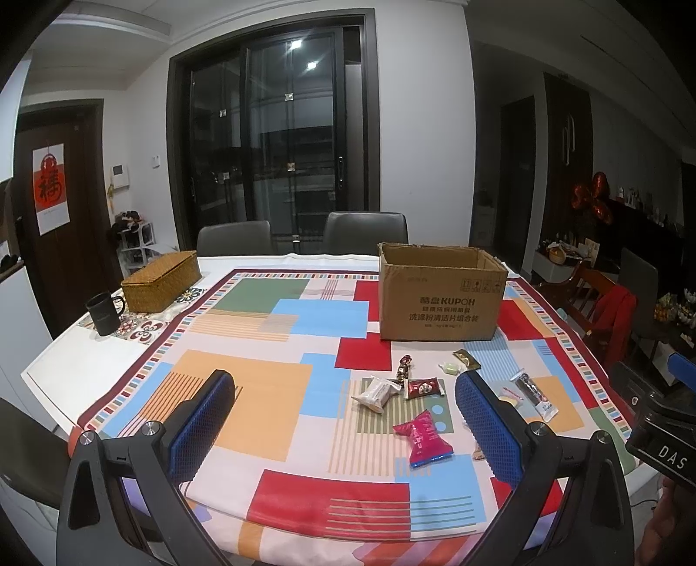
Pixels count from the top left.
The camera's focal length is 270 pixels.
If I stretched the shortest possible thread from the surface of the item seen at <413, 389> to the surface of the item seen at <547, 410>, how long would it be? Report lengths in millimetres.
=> 137
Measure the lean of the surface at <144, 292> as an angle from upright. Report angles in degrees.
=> 3
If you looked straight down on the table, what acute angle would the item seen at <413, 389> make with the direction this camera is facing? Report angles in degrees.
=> 87
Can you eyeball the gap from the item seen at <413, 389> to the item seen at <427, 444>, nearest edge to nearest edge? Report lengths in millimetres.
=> 46
